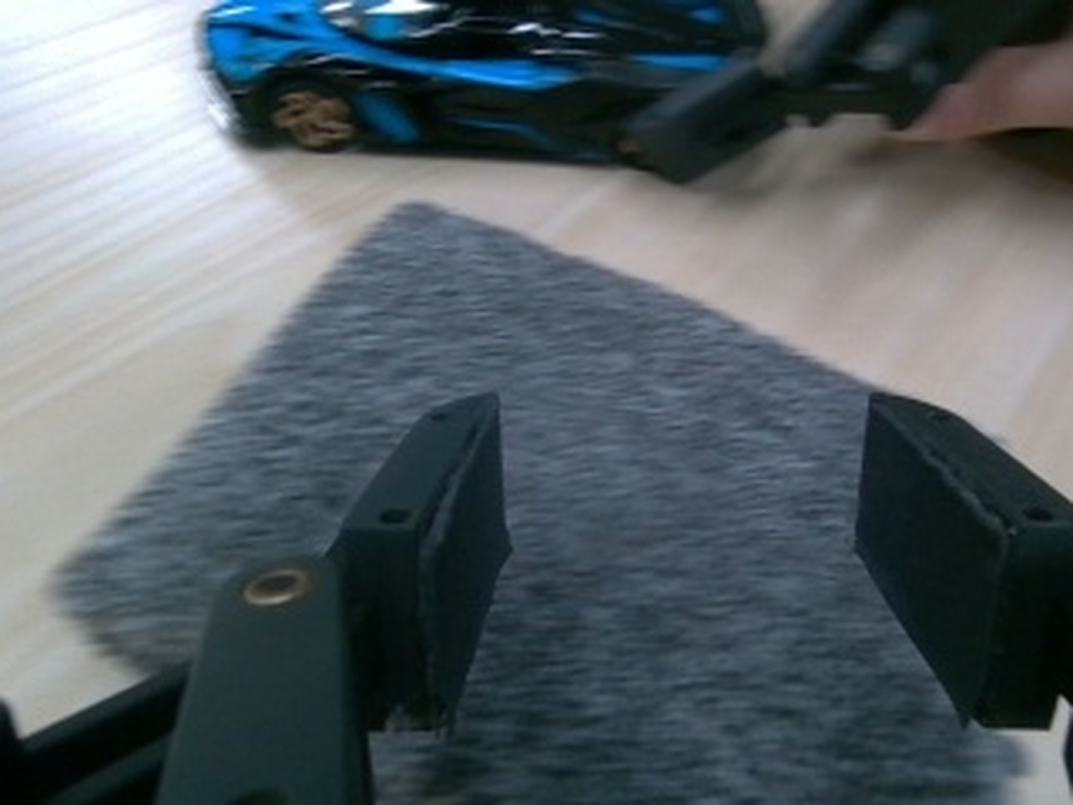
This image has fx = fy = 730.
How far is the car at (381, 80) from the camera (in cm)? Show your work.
True span ≈ 12.2 cm
Endpoints: (209, 80), (689, 80)
Span in the image = 689 − 209 = 480 px
Distance = focal length × true span ÷ span in the image = 730 × 12.2 ÷ 480 = 18.6 cm
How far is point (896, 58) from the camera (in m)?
0.159
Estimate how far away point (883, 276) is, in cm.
19.9
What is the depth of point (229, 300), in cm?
16.3
